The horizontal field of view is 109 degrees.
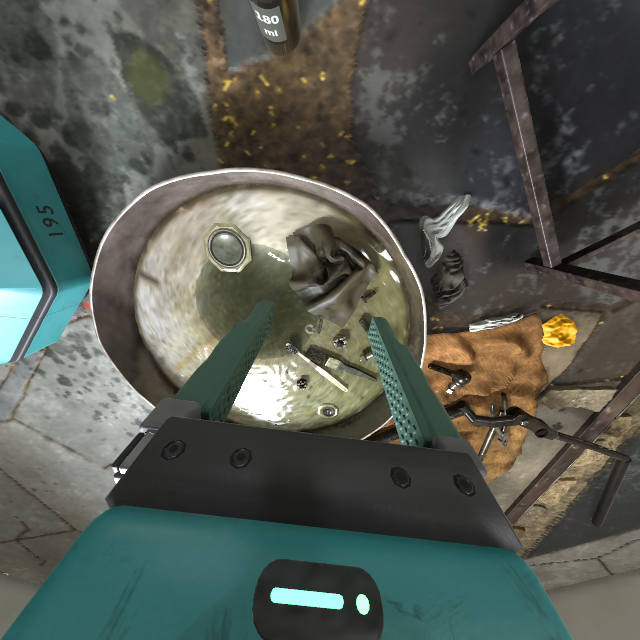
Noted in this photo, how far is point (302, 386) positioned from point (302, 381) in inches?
0.67

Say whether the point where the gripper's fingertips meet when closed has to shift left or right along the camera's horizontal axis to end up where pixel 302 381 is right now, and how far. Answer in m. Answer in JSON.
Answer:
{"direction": "left", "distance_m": 0.041}

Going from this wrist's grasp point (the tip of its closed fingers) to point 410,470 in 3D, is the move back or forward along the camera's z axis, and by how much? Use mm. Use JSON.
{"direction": "back", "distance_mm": 114}

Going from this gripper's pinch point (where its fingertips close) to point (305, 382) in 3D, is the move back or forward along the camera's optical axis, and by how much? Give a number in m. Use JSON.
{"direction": "forward", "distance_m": 0.346}

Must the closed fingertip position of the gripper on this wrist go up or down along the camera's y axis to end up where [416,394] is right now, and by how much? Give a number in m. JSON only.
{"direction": "down", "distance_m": 0.031}

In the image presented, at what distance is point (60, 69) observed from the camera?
1.056 feet

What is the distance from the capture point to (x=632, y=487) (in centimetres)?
69.0

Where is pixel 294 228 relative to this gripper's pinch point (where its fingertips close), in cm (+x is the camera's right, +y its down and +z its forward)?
(-4.5, -15.3, 21.4)

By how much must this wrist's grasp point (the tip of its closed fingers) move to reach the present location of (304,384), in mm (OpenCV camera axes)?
(-37, 146, 344)

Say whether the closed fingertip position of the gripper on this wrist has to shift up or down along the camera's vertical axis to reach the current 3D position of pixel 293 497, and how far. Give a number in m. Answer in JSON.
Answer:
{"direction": "down", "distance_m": 0.037}

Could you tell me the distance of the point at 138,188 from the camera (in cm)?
38.3

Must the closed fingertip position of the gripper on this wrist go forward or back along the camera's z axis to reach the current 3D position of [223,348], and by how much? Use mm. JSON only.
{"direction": "back", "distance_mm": 64}

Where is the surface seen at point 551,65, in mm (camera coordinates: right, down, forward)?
(311, -342, 306)

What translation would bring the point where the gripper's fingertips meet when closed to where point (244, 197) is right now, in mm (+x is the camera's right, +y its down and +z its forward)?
(-123, -195, 196)

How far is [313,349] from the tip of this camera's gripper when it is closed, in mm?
318

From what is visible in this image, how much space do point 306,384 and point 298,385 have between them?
1.8cm

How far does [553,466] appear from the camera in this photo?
2.101 ft

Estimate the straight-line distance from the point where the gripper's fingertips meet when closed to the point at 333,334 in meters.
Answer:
0.304

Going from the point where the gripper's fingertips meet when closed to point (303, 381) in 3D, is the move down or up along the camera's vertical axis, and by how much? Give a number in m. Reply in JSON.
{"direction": "down", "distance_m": 0.139}
